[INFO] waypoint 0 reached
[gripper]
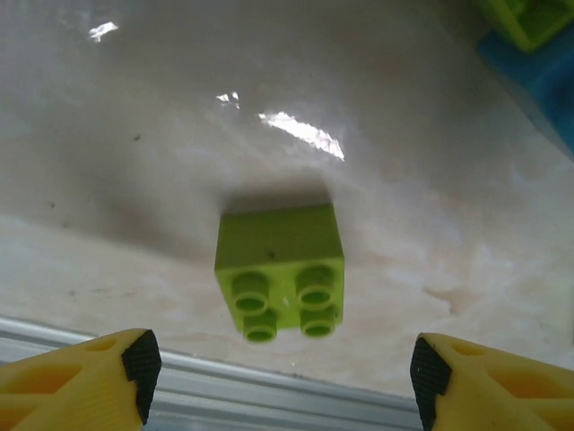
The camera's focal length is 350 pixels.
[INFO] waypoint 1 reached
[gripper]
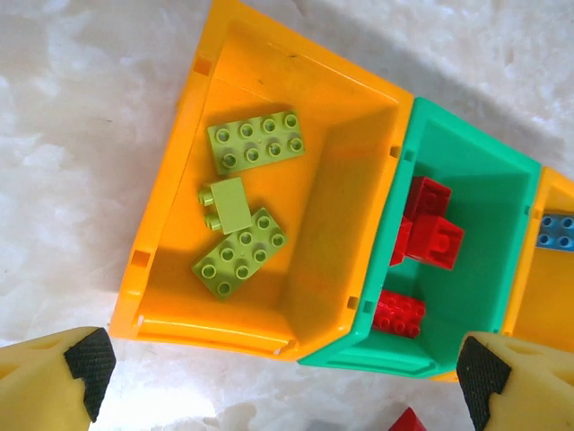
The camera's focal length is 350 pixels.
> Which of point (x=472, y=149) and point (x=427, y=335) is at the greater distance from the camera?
Point (x=427, y=335), it's more distant.
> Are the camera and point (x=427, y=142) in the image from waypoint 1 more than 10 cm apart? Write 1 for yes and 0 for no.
1
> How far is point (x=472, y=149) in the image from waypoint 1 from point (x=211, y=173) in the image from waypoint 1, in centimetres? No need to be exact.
I get 17 cm.
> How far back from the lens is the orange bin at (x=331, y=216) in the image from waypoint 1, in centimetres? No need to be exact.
The camera is 23 cm from the orange bin at (x=331, y=216) in the image from waypoint 1.
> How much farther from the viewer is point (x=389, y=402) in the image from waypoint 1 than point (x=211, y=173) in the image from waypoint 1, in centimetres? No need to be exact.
Approximately 8 cm.
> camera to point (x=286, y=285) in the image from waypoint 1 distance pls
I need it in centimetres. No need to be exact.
Approximately 26 cm.
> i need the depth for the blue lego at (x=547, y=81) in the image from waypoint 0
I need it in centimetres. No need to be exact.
Roughly 6 cm from the viewpoint.
